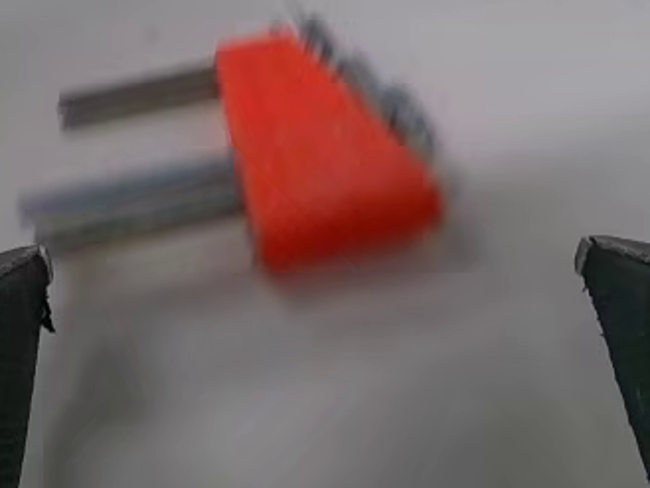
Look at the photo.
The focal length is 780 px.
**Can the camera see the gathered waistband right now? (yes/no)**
no

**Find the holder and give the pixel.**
(x=321, y=153)

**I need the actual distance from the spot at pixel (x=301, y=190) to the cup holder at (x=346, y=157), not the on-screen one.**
I don't see any cup holder in this image.

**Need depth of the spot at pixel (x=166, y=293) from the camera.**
113 mm or so.

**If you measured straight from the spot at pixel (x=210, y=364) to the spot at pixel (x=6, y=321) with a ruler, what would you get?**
Straight line: 33 mm.

